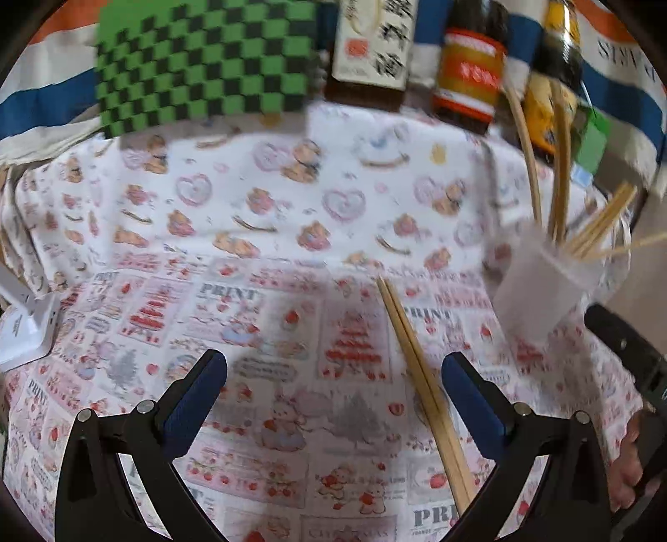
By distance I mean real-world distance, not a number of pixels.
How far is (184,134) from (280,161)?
85mm

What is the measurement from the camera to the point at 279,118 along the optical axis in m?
0.16

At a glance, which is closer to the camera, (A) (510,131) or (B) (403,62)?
(B) (403,62)

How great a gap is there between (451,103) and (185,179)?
0.25m

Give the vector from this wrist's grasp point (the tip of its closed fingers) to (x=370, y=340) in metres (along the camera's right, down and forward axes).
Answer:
(0.030, 0.013, 0.061)

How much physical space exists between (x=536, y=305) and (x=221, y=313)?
0.27 meters

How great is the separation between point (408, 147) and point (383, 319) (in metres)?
0.14

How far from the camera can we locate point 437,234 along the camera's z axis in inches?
9.15

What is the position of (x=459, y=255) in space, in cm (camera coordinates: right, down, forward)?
(13.7, -2.4, 25.2)

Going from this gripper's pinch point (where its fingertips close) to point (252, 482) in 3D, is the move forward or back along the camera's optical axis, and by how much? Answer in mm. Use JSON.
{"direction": "back", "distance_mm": 25}

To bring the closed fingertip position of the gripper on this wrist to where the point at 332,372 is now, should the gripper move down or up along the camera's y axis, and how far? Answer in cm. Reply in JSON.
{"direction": "down", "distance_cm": 3.0}

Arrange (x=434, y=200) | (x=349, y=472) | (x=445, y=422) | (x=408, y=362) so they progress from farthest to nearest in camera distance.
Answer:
(x=434, y=200), (x=408, y=362), (x=445, y=422), (x=349, y=472)

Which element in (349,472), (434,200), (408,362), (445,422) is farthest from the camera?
(434,200)

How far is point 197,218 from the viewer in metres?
0.21

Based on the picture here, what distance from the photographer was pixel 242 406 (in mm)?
142

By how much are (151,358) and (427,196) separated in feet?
0.86

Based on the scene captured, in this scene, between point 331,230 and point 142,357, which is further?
point 331,230

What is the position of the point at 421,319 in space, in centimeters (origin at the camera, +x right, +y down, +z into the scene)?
(7.7, 3.6, 21.0)

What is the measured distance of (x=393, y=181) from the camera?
0.646ft

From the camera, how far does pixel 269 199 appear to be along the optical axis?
0.21 m

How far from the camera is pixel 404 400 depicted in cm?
15.5

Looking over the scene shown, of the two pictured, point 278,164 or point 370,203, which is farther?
point 370,203

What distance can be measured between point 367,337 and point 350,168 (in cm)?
13.3

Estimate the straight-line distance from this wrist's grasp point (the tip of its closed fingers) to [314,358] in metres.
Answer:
0.05

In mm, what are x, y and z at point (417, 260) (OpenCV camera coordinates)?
(89, -19, 255)

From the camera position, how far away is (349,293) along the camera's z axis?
227 millimetres

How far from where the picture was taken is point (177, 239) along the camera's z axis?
22.5cm
